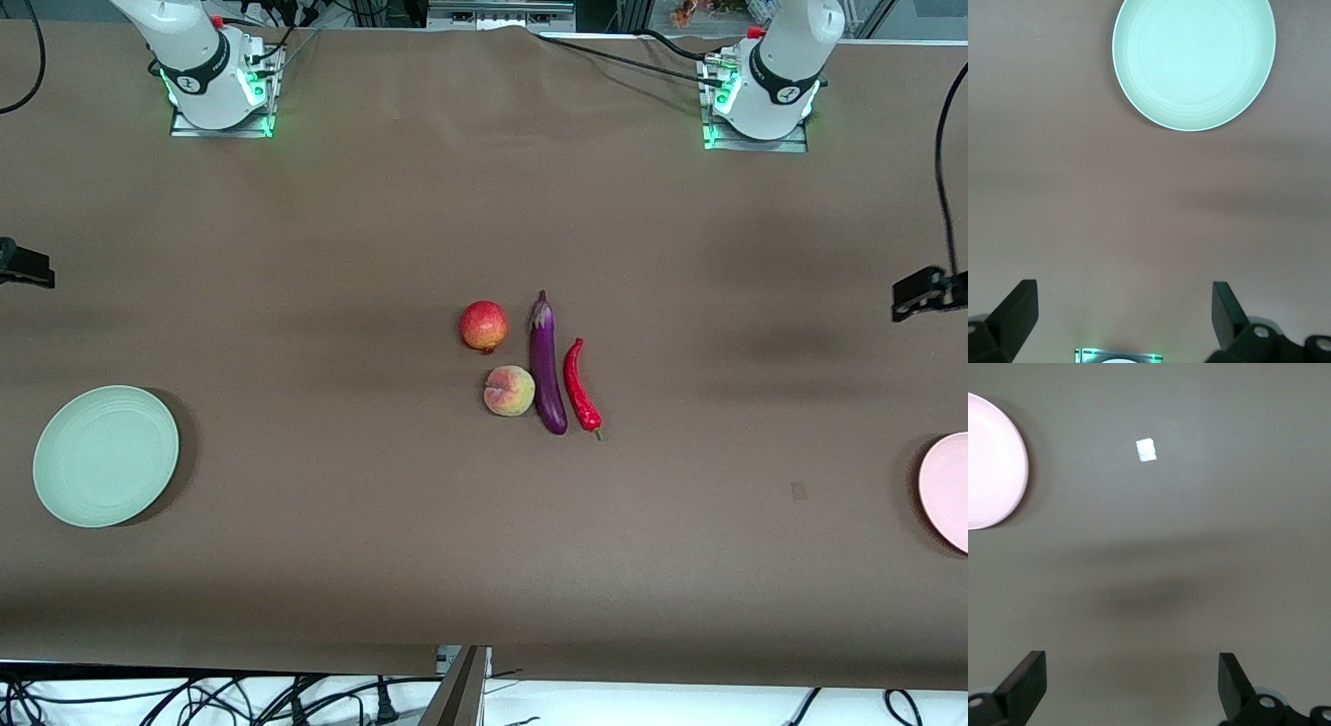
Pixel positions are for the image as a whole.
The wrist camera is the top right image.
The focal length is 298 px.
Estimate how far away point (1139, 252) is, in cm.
55.4
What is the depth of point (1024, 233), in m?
0.547
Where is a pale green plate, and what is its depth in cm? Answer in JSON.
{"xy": [1195, 60], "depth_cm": 43.4}
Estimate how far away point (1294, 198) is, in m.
0.508
